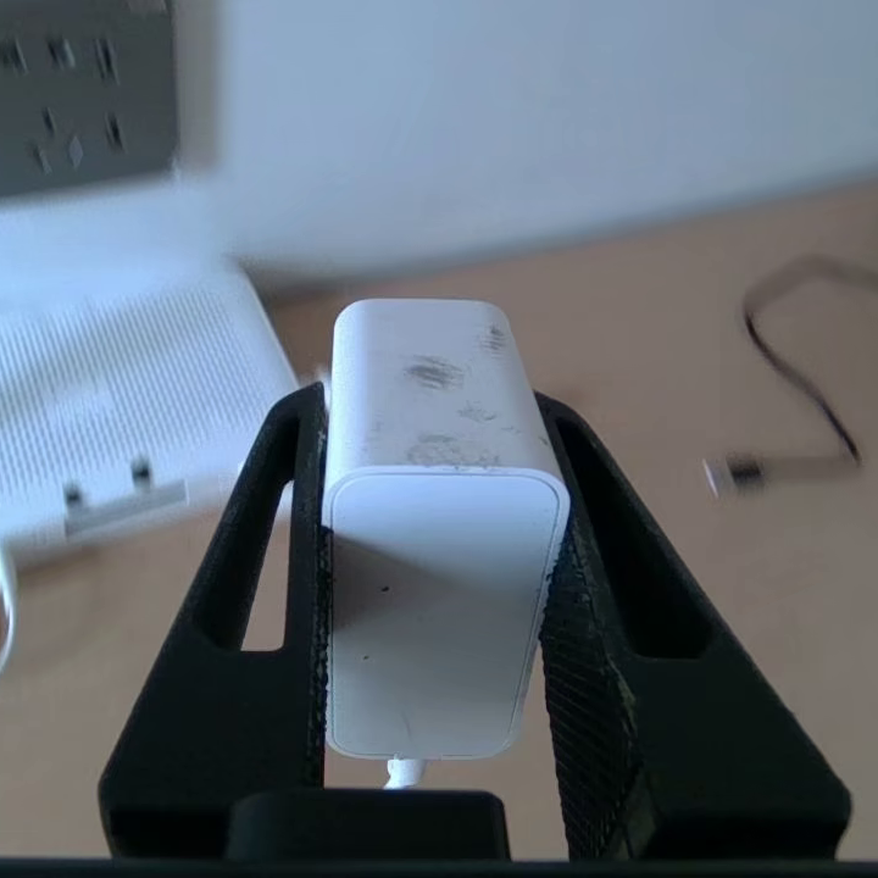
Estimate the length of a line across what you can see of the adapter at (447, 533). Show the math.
True span ≈ 3.0 cm
Endpoints: (331, 533), (565, 533)
Span in the image = 565 − 331 = 234 px
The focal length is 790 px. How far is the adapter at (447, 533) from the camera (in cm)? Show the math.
Distance = focal length × true span ÷ span in the image = 790 × 3.0 ÷ 234 = 10.1 cm
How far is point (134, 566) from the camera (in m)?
0.379
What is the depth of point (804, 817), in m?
0.068
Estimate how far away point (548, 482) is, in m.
0.099
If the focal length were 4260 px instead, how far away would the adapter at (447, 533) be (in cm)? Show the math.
Distance = focal length × true span ÷ span in the image = 4260 × 3.0 ÷ 234 = 54.6 cm
